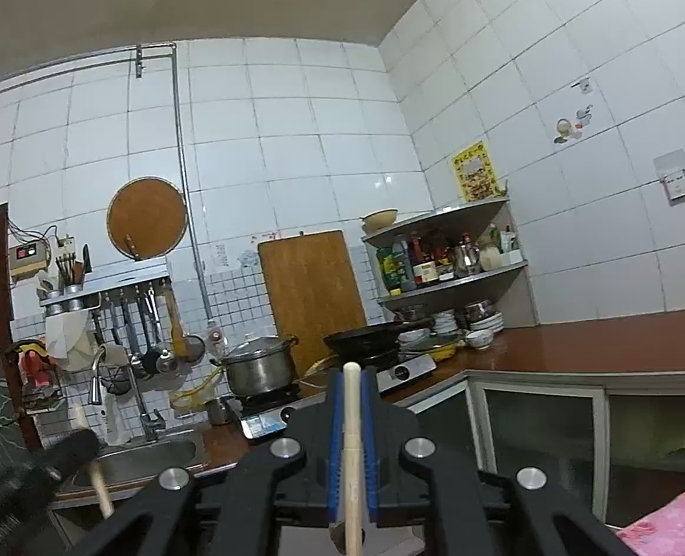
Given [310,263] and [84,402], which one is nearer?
[84,402]

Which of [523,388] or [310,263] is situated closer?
[523,388]

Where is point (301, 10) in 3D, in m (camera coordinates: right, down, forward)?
(-0.237, -1.504, 1.618)

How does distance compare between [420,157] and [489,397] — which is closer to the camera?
[489,397]

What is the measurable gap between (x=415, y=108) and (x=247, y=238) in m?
1.276

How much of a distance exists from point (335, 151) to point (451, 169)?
2.094 ft

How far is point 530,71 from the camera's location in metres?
1.267

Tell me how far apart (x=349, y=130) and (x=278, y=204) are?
64.1 cm

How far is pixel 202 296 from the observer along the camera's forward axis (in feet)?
4.742

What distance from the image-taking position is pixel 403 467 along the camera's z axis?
72 millimetres

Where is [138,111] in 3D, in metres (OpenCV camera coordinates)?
(-0.995, -0.812, 1.429)

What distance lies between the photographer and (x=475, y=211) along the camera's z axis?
5.307 feet

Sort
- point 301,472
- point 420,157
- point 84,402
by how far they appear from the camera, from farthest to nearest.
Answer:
point 420,157 → point 84,402 → point 301,472

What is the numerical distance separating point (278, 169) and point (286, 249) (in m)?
0.409

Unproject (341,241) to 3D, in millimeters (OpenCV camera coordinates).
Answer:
(-7, -179, 1748)

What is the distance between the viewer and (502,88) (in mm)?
1434

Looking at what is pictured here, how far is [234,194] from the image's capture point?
62.26 inches

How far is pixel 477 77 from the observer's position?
60.26 inches

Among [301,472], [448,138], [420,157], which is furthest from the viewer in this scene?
[420,157]

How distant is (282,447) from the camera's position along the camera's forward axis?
7.6 centimetres

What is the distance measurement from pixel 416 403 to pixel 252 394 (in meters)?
0.544

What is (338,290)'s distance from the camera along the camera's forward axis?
1.693 meters

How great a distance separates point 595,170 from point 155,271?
1.817m
